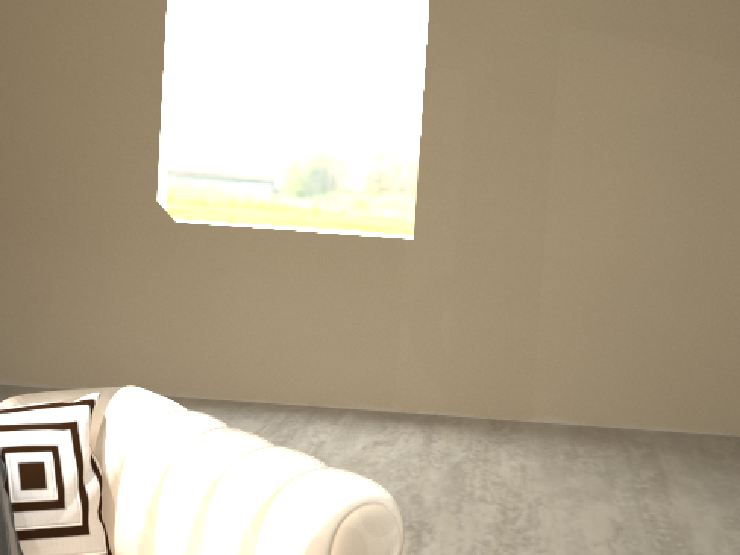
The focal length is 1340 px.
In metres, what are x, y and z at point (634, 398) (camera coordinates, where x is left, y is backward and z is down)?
(-0.92, -4.62, 0.42)

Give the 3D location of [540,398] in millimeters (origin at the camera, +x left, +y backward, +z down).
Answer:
(-593, -4643, 418)

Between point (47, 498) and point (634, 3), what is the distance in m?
3.30

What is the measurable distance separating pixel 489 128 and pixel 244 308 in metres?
1.05

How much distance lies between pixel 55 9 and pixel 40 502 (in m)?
3.23

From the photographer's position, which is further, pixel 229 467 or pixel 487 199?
pixel 487 199

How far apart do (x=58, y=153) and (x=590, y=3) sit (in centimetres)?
189

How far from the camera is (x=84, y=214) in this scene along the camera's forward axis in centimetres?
469

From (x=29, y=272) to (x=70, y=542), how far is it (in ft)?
10.3

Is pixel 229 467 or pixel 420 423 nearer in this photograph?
pixel 229 467

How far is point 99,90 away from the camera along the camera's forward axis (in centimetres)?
465

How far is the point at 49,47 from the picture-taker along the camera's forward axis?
4.64 metres

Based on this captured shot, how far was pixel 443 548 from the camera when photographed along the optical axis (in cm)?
313

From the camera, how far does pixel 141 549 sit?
5.68 ft

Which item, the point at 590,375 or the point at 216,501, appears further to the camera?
the point at 590,375

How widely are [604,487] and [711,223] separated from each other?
1.20m

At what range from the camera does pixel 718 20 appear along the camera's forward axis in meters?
4.48

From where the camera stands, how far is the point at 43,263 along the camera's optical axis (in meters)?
4.72

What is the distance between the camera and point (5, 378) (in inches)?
188

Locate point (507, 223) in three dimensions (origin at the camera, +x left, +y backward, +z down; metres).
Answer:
(-0.47, -4.59, -0.19)

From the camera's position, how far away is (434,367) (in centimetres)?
466
